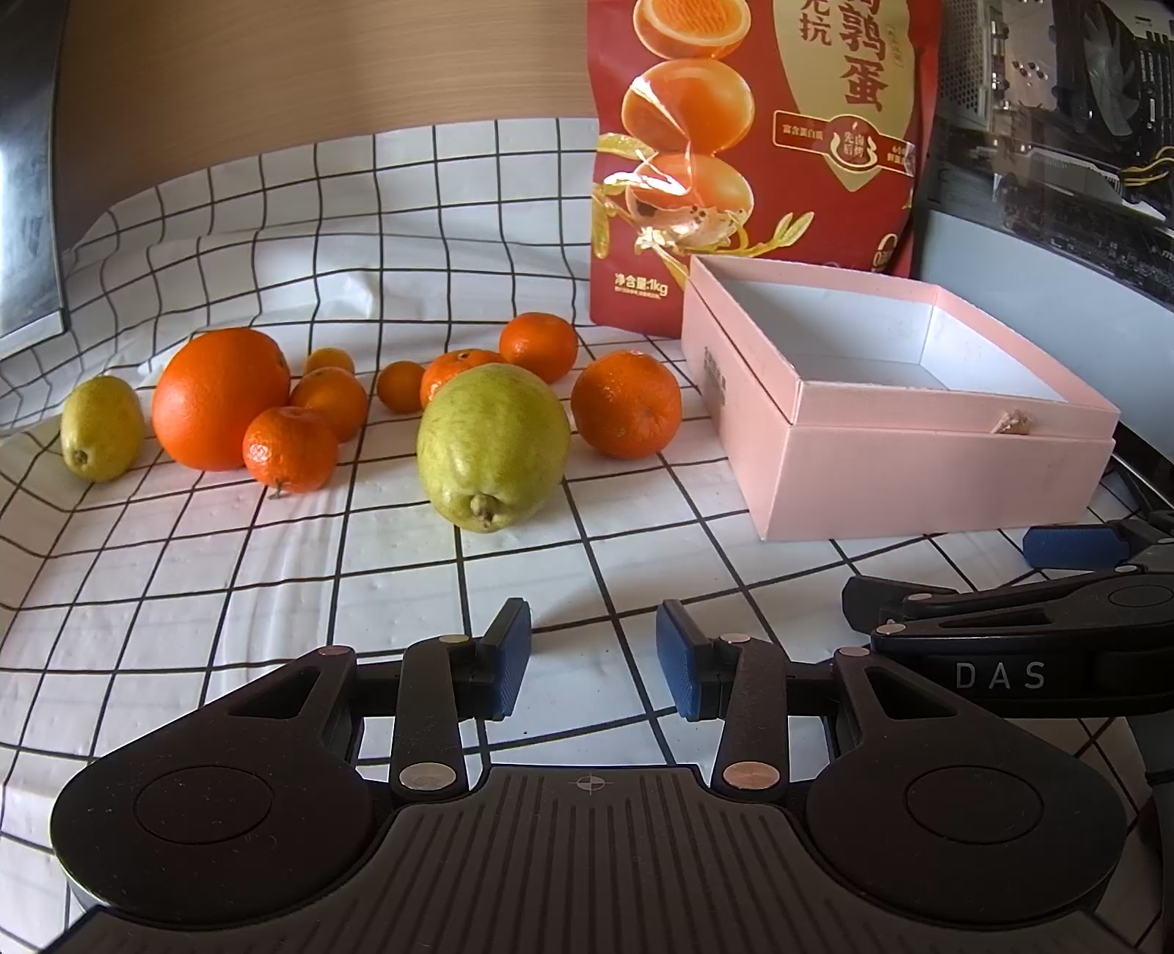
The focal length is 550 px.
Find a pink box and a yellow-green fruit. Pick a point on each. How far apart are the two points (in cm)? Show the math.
Pink box: pixel (866, 402), depth ~ 17.2 cm
Yellow-green fruit: pixel (495, 432), depth ~ 18.4 cm
Offset in the image plane ~ 12.8 cm
Depth offset = 18.4 - 17.2 = 1.2 cm
Distance = sqrt(offset in the image plane**2 + depth offset**2) = sqrt(12.8**2 + 1.2**2) = 12.9 cm
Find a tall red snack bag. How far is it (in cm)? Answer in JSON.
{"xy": [760, 127], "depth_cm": 29.2}
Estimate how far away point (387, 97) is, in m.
0.322
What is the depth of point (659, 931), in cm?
3.8
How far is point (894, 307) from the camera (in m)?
0.340
